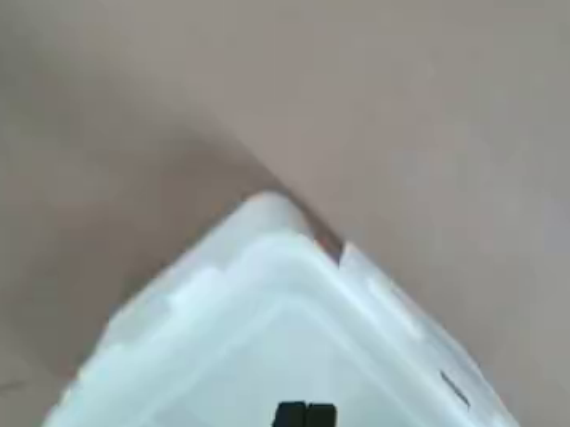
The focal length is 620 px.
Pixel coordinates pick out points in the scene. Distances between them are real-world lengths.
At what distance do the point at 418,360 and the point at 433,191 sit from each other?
0.420 ft

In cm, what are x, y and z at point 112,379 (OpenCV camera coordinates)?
(-6.7, 6.6, 24.8)

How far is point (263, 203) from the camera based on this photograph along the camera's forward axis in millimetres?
340

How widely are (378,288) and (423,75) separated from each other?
0.140 meters

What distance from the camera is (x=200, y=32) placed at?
1.073 feet

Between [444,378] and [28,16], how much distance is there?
0.265 m

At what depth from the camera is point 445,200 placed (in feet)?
1.190

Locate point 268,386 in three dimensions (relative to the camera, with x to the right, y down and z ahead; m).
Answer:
(-0.006, 0.067, 0.240)

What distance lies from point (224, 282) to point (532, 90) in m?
0.219

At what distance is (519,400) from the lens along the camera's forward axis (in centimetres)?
40.8

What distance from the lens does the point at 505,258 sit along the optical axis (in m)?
0.377

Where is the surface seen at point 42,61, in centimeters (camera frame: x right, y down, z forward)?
(-12.1, -7.6, 32.6)

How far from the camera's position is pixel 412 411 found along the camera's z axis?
0.258 m

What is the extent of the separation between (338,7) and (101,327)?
0.735 ft

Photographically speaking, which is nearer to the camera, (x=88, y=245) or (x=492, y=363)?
(x=88, y=245)

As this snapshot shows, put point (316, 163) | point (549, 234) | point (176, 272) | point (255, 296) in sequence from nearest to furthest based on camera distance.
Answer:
1. point (255, 296)
2. point (176, 272)
3. point (316, 163)
4. point (549, 234)

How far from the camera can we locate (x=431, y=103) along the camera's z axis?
13.62 inches

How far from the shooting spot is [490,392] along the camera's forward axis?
15.86 inches

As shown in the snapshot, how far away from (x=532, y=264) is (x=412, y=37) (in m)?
0.161

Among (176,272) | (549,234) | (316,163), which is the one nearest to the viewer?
(176,272)

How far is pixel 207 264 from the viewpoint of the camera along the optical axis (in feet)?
0.868

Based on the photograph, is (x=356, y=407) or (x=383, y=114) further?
(x=383, y=114)

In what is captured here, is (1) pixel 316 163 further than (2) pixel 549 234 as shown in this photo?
No
